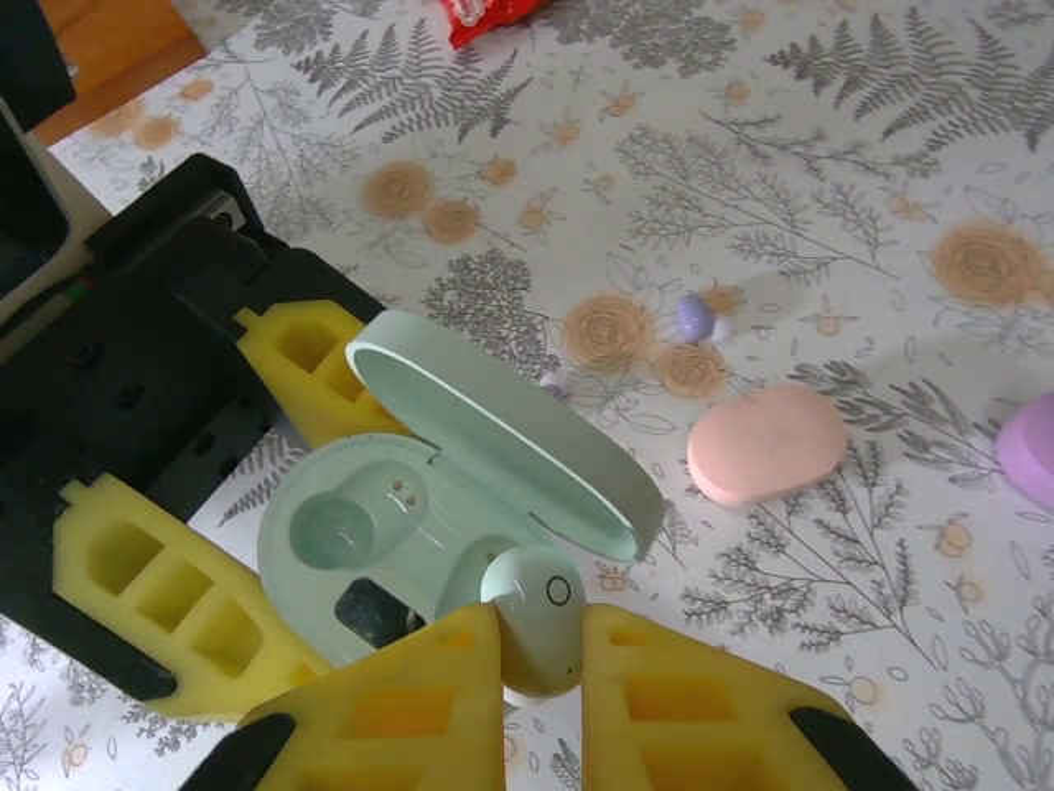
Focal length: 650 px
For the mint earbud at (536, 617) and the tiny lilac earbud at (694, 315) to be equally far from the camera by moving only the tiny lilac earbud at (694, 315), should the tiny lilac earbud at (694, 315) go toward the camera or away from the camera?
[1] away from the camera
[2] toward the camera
2
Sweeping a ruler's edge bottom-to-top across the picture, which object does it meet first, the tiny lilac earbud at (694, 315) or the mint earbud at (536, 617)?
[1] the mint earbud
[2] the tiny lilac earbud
1
